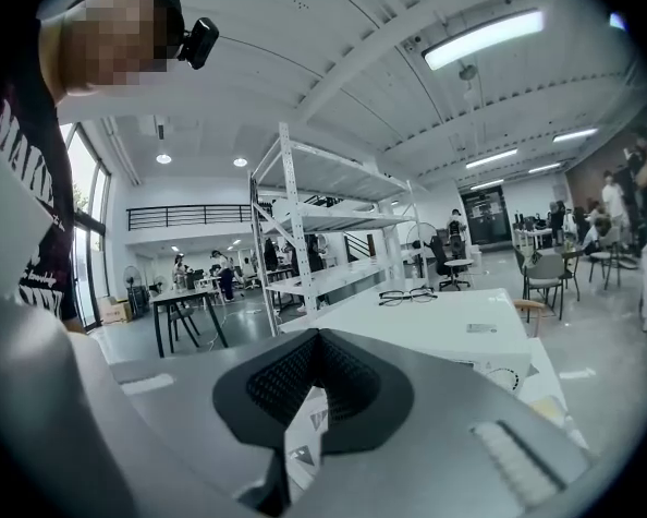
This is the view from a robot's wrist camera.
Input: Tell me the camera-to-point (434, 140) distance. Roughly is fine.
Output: 2.2 meters.
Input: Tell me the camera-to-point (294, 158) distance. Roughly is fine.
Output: 1.0 meters.
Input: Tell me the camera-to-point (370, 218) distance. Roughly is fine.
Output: 1.3 meters.
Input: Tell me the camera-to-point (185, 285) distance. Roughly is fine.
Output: 1.7 meters.
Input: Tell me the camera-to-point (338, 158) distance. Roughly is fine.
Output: 1.1 meters.
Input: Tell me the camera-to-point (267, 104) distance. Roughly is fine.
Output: 1.3 meters.
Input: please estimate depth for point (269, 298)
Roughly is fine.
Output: 1.2 meters.
